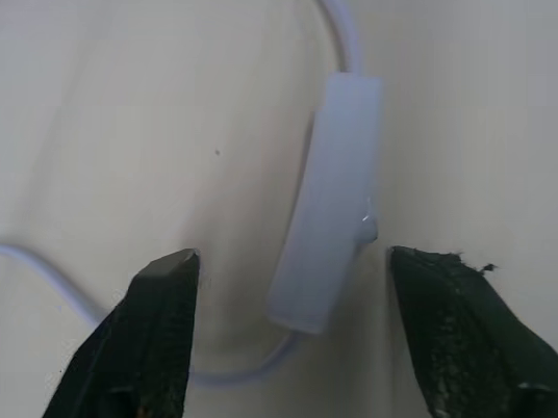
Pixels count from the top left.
Input: Farther one, point x=121, y=215 or point x=366, y=205? Reply in plain English.
Output: My answer is point x=121, y=215.
Input: Tell me how far into the scene the switch located at x=329, y=197 sits, measured from the camera. Use centimetres. Reply in plain English.
Output: The camera is 9.2 centimeters from the switch located at x=329, y=197.
Input: Compute the norm of the vector from point x=378, y=107 to the switch located at x=329, y=197. Use centimetres. Reply in plain English.
Output: That's roughly 2.5 centimeters.
Input: point x=378, y=107 further than 16 centimeters from cam
Reply YES or NO.
Output: NO
Input: Measure the straight-line distance from point x=302, y=301 to point x=366, y=205. Use centimetres. Reply in plain English.
Output: approx 2.6 centimeters
